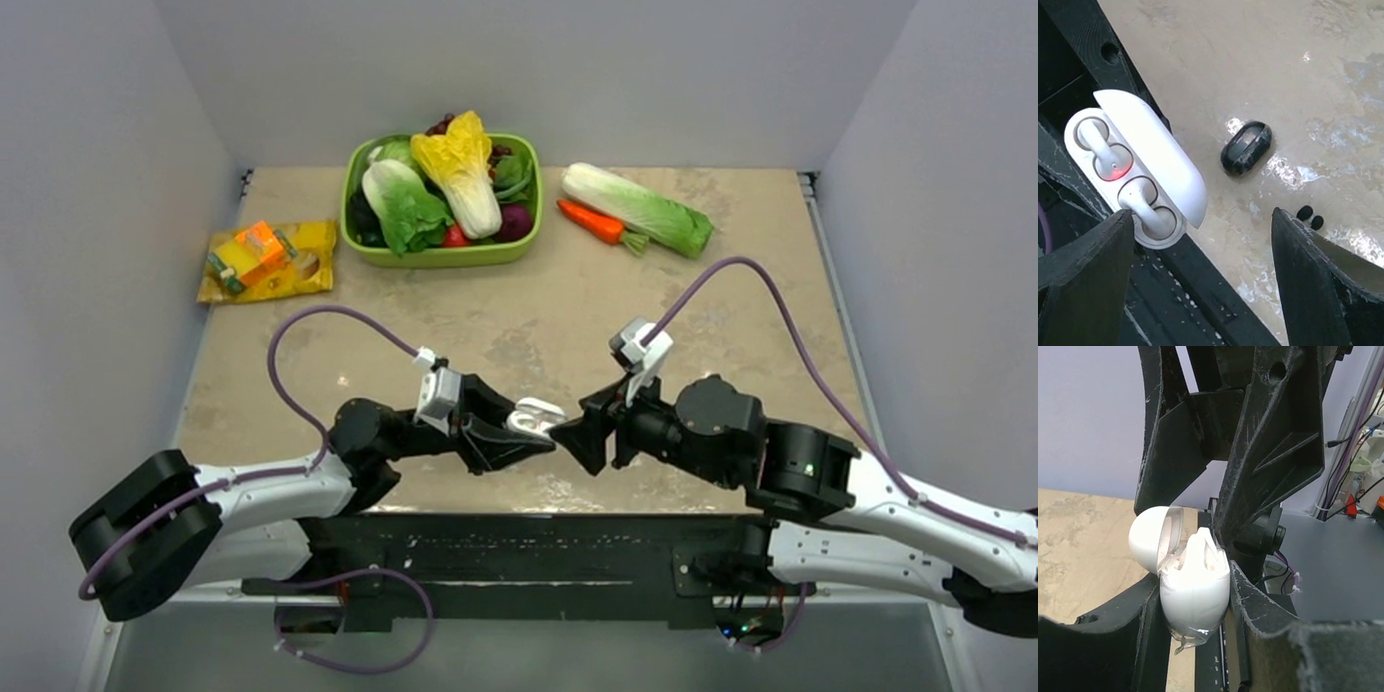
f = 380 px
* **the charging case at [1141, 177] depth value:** 6 inches.
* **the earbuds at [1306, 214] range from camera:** 15 inches.
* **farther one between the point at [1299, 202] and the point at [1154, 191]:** The point at [1299, 202].
